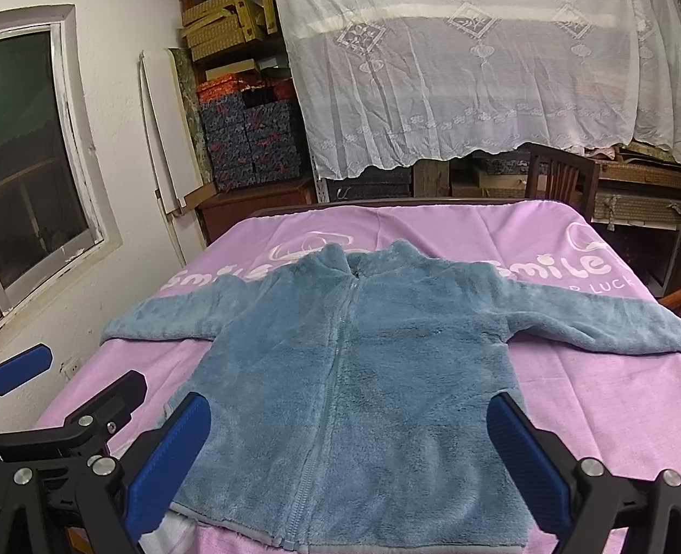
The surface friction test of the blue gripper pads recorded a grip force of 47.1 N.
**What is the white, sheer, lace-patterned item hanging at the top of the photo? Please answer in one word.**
Curtain

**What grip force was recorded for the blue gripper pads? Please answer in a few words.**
47.1 N

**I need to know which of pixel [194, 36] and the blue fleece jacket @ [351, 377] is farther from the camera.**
I think pixel [194, 36].

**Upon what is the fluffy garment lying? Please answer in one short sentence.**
The garment is lying on a pink-purple cloth cover.

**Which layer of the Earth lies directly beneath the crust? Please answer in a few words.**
The mantle

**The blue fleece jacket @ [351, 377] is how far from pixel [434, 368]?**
Around 8.1 centimeters, point to point.

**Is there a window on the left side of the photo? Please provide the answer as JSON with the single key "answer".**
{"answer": "yes"}

